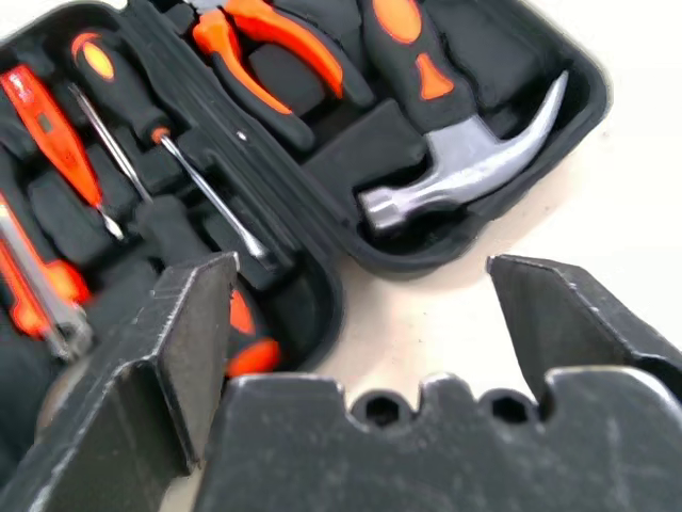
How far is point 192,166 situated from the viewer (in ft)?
0.628

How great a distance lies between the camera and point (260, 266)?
0.564 feet

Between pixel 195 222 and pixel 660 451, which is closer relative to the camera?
pixel 660 451

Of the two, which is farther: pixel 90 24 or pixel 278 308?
pixel 90 24

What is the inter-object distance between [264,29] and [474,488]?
8.61 inches

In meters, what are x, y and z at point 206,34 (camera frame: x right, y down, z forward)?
(-0.064, -0.105, 0.204)

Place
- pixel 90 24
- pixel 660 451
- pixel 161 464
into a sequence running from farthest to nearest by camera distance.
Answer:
1. pixel 90 24
2. pixel 161 464
3. pixel 660 451

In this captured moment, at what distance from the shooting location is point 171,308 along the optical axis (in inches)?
2.63

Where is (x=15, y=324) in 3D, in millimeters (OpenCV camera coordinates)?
(-140, 32, 181)

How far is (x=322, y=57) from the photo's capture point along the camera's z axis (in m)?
0.198

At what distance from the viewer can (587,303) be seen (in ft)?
0.224

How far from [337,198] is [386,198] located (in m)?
0.020

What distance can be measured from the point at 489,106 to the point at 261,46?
0.114m

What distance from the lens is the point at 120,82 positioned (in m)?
0.209

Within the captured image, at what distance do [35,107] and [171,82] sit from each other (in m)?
0.068

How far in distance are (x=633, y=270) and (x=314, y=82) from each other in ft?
0.532

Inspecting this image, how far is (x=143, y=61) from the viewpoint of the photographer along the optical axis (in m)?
0.211

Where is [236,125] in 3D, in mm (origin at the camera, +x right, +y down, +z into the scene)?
(-46, -56, 188)

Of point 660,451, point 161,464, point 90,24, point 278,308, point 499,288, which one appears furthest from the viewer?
point 90,24

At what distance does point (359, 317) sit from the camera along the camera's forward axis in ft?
0.600

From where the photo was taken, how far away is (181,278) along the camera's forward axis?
0.076 m

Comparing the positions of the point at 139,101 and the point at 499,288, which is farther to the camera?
the point at 139,101

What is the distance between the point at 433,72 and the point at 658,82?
0.112 metres
